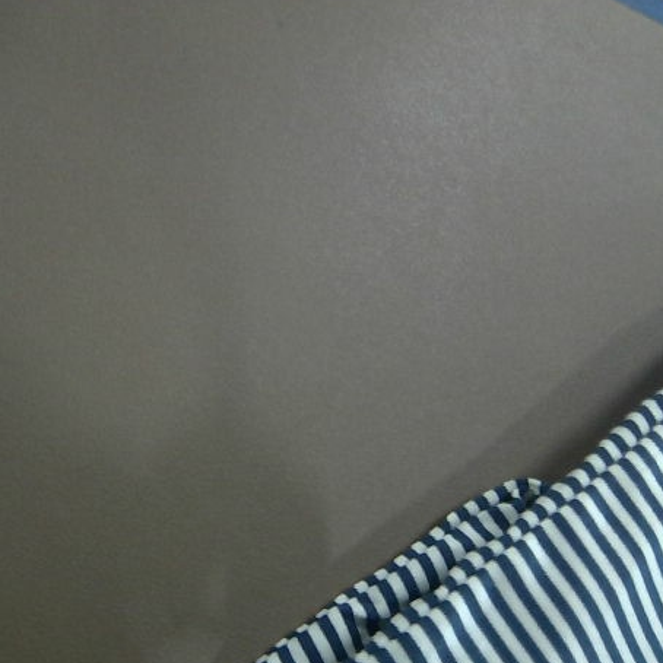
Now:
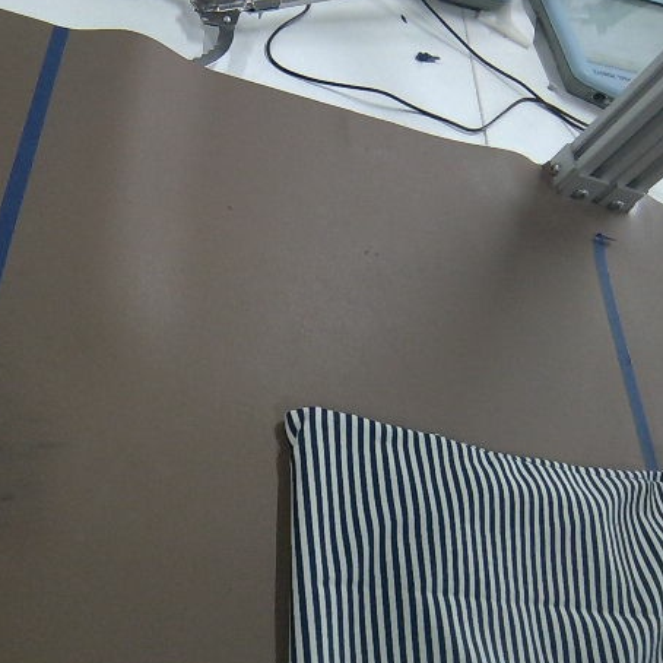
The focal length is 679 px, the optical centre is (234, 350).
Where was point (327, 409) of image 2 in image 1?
out of view
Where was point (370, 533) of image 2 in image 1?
out of view
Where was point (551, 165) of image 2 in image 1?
out of view
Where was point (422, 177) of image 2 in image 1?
out of view
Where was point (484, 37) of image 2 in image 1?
out of view
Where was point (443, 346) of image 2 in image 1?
out of view
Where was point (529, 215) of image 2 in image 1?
out of view
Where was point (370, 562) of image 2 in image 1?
out of view
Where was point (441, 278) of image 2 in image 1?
out of view
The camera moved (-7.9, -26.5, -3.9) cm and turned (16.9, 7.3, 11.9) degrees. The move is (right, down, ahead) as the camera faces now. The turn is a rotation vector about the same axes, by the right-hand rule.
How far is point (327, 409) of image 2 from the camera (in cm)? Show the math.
In image 1: out of view, so can't triangulate
Estimated depth ≈ 36.1 cm
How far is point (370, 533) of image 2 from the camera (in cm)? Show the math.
In image 1: out of view, so can't triangulate
Estimated depth ≈ 33.5 cm
